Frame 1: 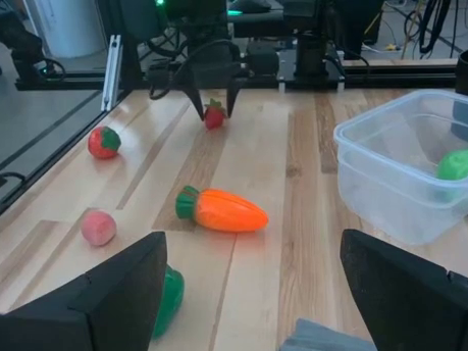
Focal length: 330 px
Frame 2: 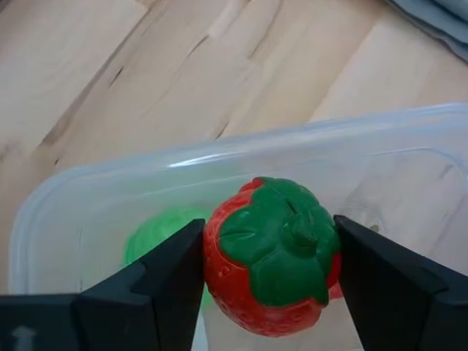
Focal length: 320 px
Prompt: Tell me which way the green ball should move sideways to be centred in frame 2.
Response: right

